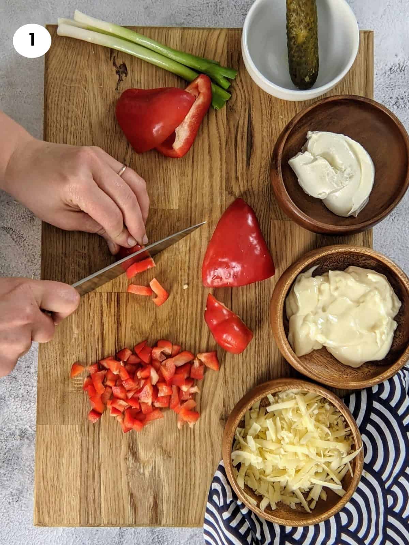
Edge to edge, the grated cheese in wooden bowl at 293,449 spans 4.8 in.
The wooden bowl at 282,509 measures 5.7 in across.
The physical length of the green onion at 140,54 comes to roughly 7.4 in.
